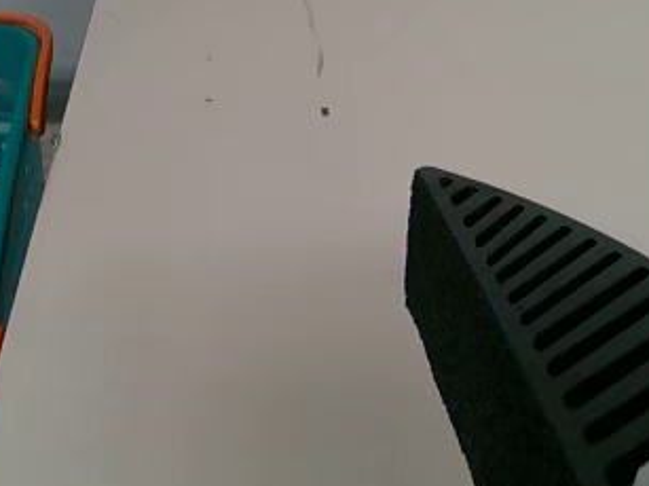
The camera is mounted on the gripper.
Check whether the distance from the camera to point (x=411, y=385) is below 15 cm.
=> no
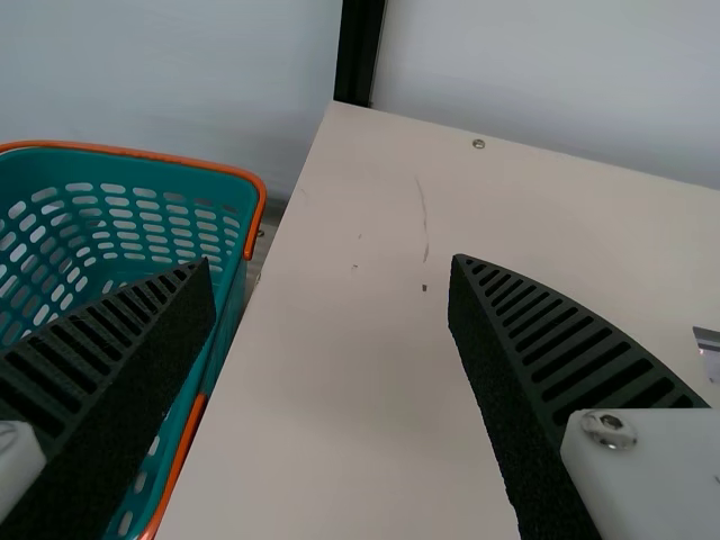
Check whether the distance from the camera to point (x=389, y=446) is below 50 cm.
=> yes
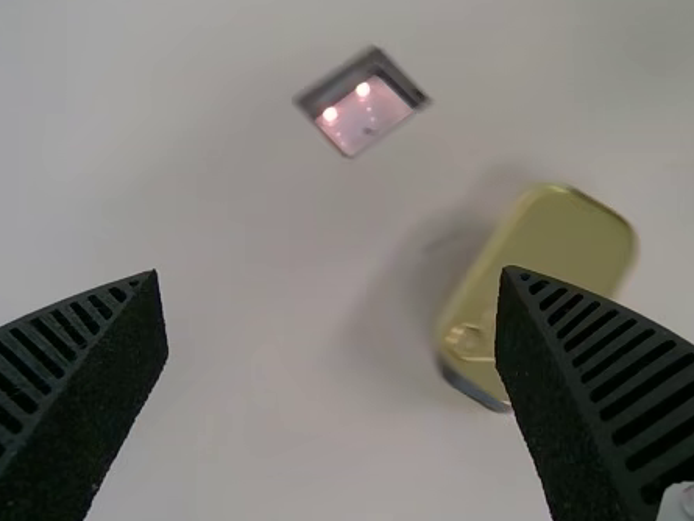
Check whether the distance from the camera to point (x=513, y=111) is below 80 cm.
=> yes
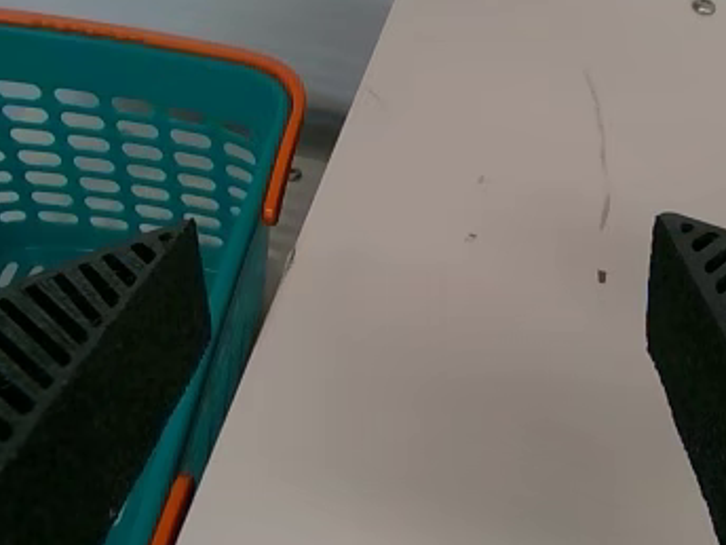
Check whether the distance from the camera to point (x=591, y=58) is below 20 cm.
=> no
